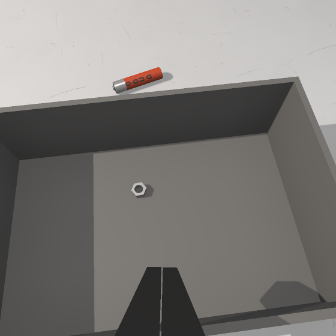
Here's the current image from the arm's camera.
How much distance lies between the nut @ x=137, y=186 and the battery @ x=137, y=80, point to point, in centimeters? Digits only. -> 9.9
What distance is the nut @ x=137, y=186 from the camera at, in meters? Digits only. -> 0.207
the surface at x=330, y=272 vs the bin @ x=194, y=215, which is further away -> bin @ x=194, y=215
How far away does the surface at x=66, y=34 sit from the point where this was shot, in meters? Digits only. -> 0.287
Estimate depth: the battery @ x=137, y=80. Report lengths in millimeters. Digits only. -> 247
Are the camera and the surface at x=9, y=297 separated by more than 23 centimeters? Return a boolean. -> False
